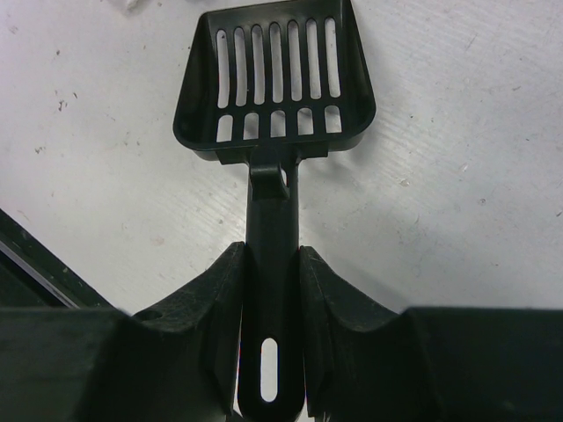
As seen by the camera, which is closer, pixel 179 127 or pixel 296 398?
pixel 296 398

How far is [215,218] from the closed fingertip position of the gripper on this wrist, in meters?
0.102

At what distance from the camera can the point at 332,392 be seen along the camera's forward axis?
2.73 inches

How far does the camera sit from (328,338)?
0.212 feet

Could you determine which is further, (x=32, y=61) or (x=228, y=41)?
(x=32, y=61)

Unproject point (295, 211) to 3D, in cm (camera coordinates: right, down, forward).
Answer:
(0.6, 0.1, 14.3)

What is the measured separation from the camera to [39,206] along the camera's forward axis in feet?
0.938

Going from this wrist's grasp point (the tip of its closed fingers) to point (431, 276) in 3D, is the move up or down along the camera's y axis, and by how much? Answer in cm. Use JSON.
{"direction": "down", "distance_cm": 2.1}

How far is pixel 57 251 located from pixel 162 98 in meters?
0.154

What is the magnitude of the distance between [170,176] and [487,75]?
0.210 metres

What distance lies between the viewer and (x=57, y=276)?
0.288 meters

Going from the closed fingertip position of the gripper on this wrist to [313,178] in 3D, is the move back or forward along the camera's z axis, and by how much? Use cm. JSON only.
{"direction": "forward", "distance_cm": 7.2}

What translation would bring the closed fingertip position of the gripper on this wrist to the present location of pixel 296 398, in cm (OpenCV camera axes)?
(0.9, 4.3, -3.7)

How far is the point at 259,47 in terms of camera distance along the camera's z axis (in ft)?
0.731

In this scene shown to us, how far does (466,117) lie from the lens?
195 millimetres

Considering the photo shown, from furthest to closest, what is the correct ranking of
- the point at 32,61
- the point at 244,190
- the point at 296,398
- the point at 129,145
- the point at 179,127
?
the point at 32,61 → the point at 129,145 → the point at 244,190 → the point at 179,127 → the point at 296,398

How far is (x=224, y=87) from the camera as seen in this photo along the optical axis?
224 millimetres

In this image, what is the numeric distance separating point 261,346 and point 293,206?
0.182 ft

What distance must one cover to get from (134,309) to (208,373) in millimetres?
222

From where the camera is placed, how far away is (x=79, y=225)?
27.5cm

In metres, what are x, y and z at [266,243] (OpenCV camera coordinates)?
(-0.005, 0.013, 0.133)

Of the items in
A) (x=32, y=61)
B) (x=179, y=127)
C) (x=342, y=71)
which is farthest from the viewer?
(x=32, y=61)

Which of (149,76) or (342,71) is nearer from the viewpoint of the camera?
(342,71)

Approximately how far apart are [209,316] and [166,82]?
0.219m

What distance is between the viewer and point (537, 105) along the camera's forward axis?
7.31 inches

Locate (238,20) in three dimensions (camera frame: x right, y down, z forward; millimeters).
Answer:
(-26, -118, 215)

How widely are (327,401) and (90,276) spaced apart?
256 mm
